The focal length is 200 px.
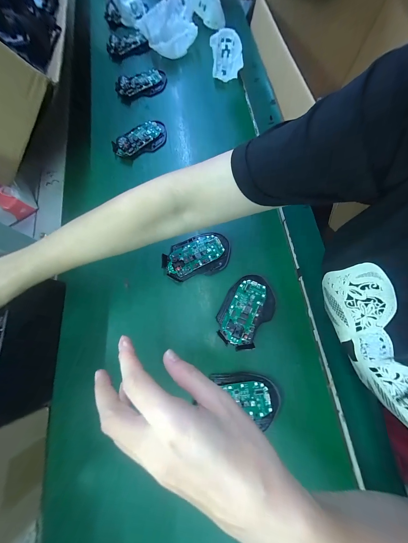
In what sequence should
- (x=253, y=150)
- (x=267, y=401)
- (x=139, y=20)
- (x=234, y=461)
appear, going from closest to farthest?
(x=234, y=461) < (x=253, y=150) < (x=267, y=401) < (x=139, y=20)

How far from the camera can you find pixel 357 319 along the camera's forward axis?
21.3cm

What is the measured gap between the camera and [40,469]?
0.25 meters

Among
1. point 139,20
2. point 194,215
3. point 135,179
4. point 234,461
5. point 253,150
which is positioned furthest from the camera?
point 139,20

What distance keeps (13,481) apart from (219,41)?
2.629ft

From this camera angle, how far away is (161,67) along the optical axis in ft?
1.49

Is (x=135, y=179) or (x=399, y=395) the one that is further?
(x=135, y=179)

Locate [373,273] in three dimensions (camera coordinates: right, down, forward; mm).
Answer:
(162, 2, 191)

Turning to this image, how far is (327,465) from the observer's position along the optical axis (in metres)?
0.28

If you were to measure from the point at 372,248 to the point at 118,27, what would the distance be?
30.81 inches

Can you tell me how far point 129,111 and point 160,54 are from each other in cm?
15.6

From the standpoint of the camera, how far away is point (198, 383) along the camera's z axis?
151 millimetres

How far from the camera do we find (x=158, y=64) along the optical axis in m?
0.45

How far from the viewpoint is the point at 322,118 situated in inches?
5.72

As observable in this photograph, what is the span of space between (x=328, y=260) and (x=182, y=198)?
18.1 centimetres

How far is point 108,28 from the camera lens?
1.658ft

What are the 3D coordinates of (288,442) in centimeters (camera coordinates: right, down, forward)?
(12.9, 26.0, 30.3)

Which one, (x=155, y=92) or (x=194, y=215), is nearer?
(x=194, y=215)

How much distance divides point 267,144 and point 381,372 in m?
0.23

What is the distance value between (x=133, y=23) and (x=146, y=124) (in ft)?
1.06

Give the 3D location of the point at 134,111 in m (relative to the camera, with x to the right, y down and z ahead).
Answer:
(-0.154, -0.354, 0.441)

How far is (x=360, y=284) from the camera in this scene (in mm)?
201

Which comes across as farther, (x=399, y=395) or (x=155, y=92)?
(x=155, y=92)
